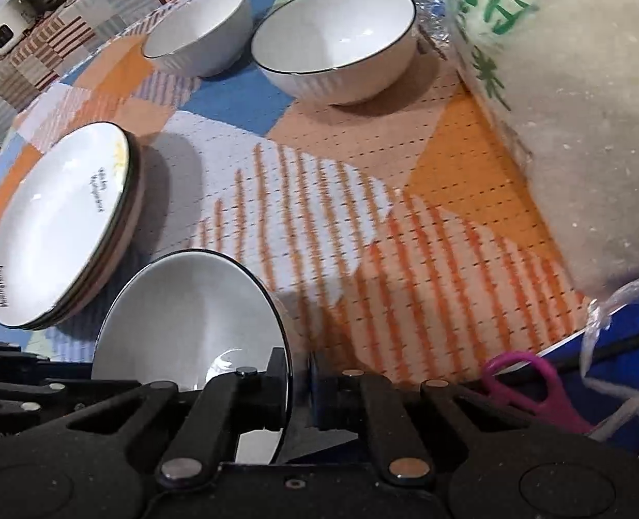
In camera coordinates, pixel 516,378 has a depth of 15.6 cm.
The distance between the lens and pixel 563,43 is 9.0 cm.
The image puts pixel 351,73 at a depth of 20.9 cm.
